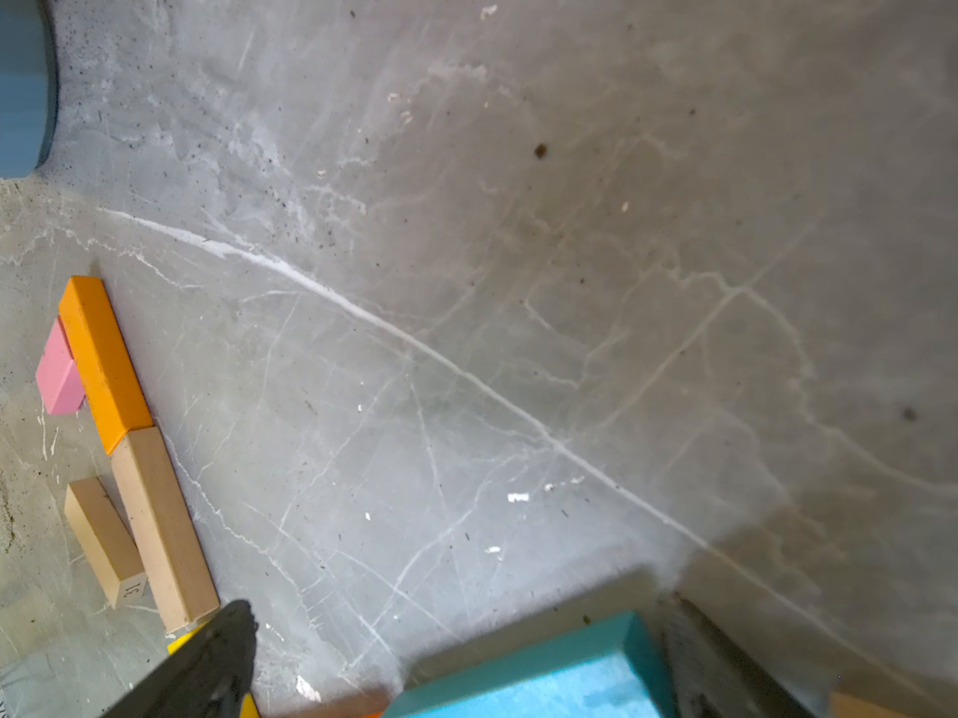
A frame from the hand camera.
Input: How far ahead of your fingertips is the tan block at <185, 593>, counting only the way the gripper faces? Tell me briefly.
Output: It's 7.4 cm.
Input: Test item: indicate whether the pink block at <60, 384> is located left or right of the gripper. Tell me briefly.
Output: Hmm, left.
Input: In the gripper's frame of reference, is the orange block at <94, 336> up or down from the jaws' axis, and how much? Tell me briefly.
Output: The orange block at <94, 336> is 0.5 cm up.
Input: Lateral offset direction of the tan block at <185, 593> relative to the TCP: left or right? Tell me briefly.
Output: From what I can see, left.
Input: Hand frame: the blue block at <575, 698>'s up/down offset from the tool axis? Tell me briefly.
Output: Jog 1.8 cm down.
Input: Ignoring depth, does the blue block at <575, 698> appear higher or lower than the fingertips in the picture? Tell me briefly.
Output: The blue block at <575, 698> is lower in the picture.
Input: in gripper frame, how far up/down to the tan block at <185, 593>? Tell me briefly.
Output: You'd move 8.5 cm down.
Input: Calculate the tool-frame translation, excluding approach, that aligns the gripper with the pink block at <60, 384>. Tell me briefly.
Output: You'd move 23.3 cm left and 3.0 cm down.
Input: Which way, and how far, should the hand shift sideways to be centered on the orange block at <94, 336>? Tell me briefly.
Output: Something like 18.8 cm left.
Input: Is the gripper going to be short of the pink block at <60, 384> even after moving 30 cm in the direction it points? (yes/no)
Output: no
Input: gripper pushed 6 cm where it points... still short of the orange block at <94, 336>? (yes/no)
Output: yes
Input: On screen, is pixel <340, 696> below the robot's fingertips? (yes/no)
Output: Yes.
